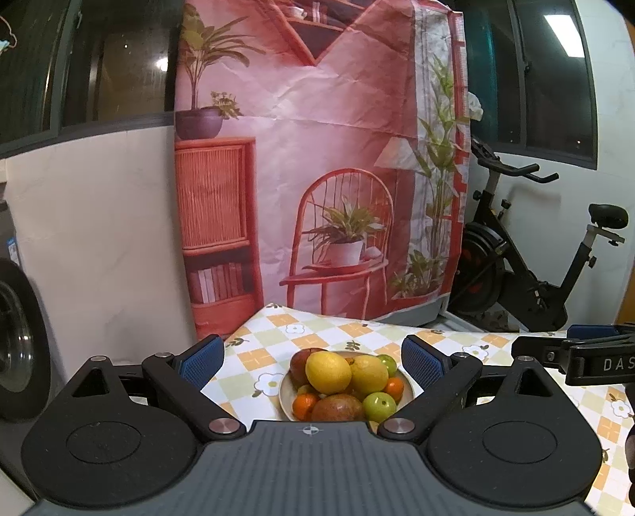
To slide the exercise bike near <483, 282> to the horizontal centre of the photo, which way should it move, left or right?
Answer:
Left.
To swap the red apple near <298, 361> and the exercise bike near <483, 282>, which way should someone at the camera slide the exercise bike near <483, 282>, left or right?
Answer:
Left.
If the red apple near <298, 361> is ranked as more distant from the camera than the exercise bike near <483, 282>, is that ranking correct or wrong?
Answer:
Wrong.
